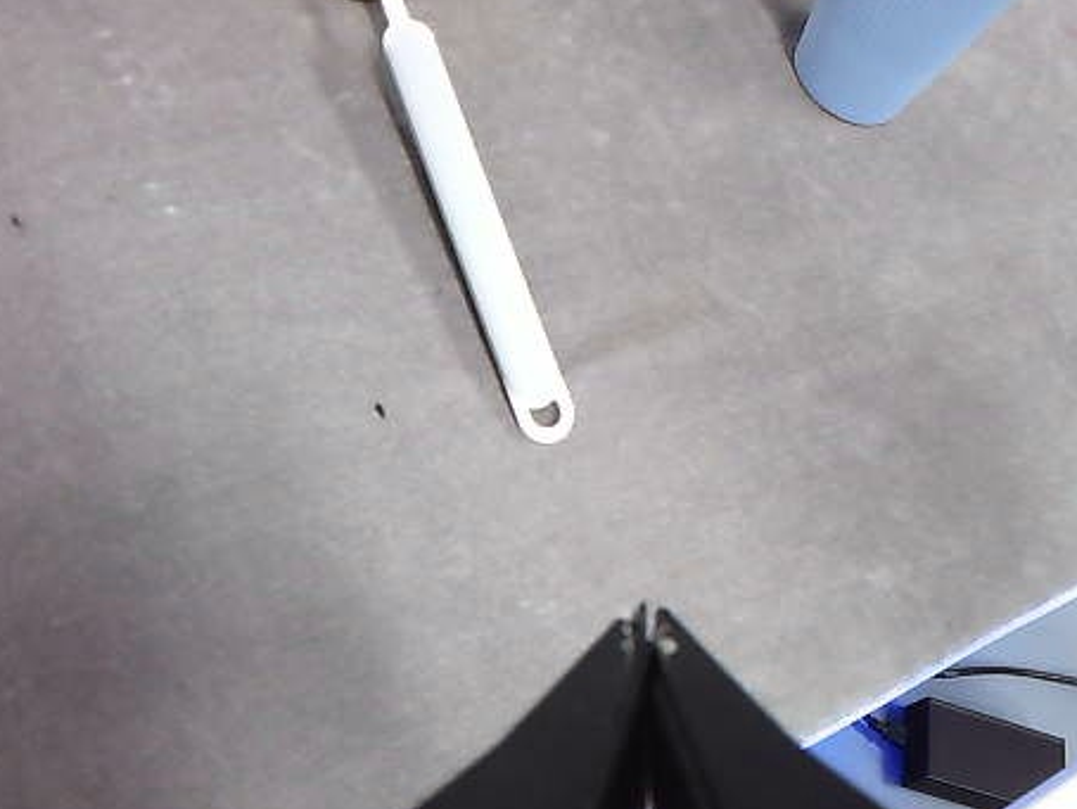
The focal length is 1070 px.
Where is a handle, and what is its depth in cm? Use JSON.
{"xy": [473, 219], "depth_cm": 37.3}
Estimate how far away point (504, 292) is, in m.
0.366
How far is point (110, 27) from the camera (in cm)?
37.7
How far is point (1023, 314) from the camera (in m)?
0.472
